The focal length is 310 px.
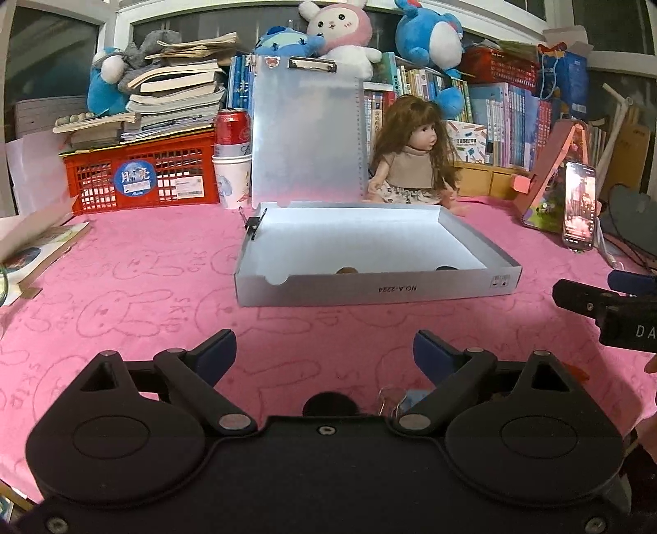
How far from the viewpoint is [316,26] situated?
1.940ft

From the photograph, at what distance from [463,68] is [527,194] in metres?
0.42

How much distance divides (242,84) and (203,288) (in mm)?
432

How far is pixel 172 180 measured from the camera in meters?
0.56

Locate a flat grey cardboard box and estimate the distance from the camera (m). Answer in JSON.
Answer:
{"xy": [370, 288], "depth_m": 0.278}

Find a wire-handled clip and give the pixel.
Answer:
(390, 401)

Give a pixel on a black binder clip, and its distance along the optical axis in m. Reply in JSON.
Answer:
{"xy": [255, 224], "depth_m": 0.380}

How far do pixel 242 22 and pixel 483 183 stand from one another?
30.66 inches

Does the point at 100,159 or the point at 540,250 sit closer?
the point at 540,250

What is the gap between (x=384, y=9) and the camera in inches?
24.49

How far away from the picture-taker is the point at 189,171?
55.8 centimetres

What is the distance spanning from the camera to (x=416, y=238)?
432 millimetres

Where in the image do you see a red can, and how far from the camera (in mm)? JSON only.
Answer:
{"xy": [232, 127], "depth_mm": 478}

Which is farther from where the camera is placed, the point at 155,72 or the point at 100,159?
the point at 100,159

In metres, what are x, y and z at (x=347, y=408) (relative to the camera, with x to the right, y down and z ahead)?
(0.013, 0.090, 0.170)

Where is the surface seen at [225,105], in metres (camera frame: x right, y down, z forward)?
(-0.203, -0.308, 0.539)

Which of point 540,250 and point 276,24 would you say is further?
point 276,24

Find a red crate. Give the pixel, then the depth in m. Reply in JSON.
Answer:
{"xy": [140, 177], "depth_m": 0.543}

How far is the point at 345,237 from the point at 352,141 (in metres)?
0.26

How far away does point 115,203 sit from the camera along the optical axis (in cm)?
55.2

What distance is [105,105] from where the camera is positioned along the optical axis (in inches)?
18.94

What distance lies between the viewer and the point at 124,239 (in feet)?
1.35
